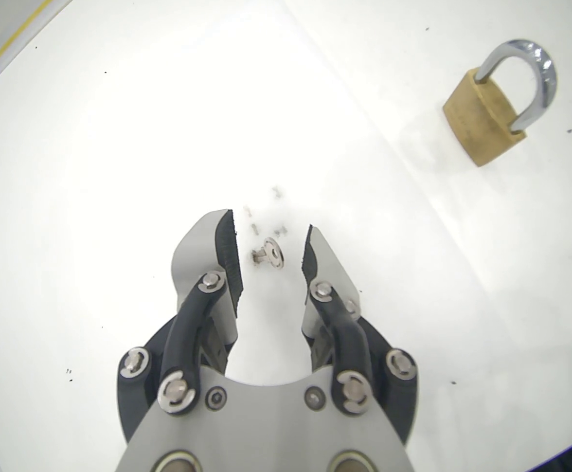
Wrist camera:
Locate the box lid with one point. This photo doesn't show any box lid.
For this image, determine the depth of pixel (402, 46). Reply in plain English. I'd estimate 16.1cm.
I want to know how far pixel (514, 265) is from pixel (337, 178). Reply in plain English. Around 11.6cm, point to point.
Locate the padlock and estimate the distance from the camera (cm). (484, 118), 11.6cm
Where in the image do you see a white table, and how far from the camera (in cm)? (124, 146), 19.5cm
